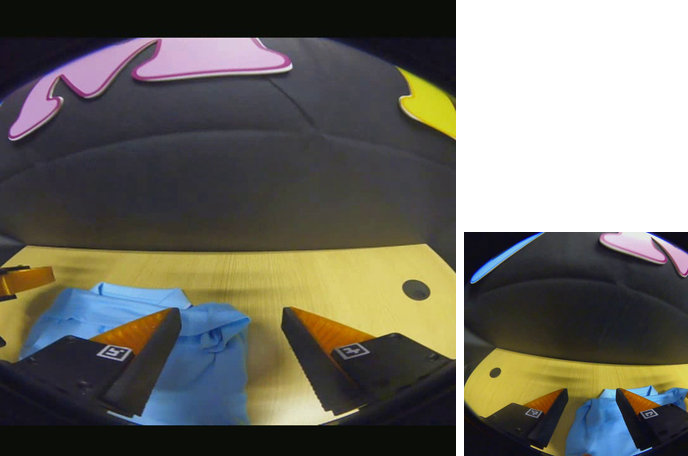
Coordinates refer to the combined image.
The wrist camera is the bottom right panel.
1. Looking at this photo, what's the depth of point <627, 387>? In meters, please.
0.218 meters
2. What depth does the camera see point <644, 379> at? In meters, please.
0.229 meters
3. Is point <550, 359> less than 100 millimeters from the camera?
no
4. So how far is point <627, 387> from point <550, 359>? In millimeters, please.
245 millimeters
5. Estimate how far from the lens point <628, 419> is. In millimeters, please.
65 millimeters
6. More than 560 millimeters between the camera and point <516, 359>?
no
